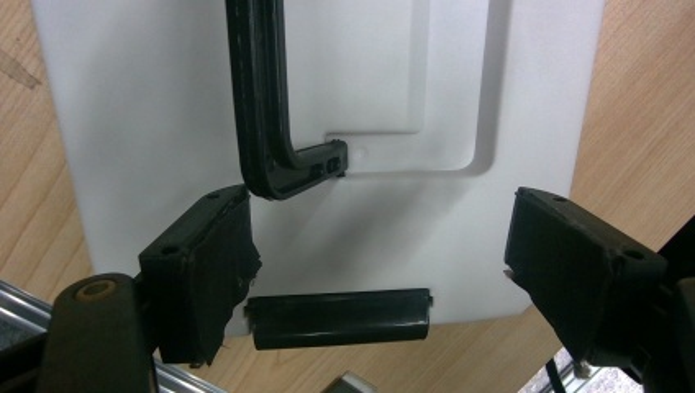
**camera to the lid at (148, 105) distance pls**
About 11.1 centimetres

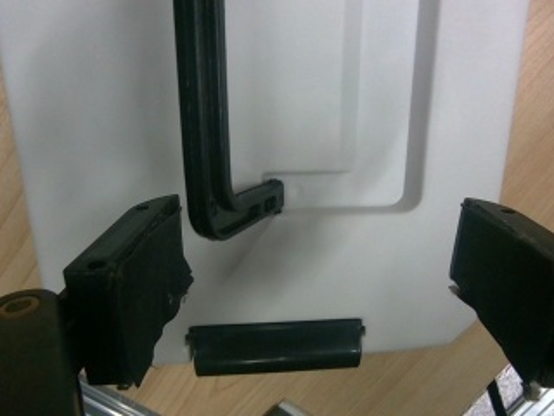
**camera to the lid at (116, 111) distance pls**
About 12.7 centimetres

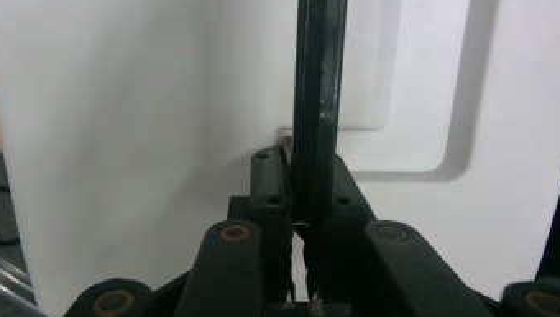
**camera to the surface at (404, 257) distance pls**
About 6.9 centimetres

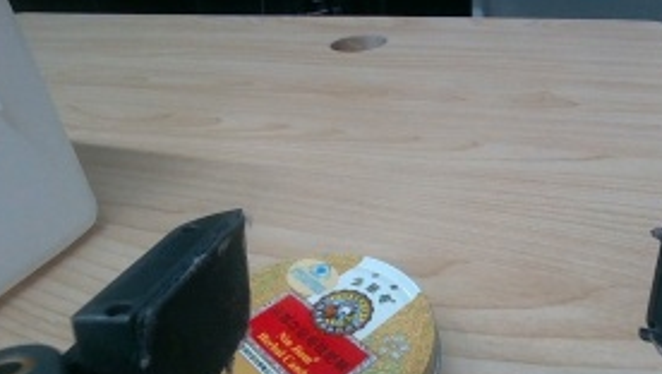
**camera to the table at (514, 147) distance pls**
About 26.6 centimetres

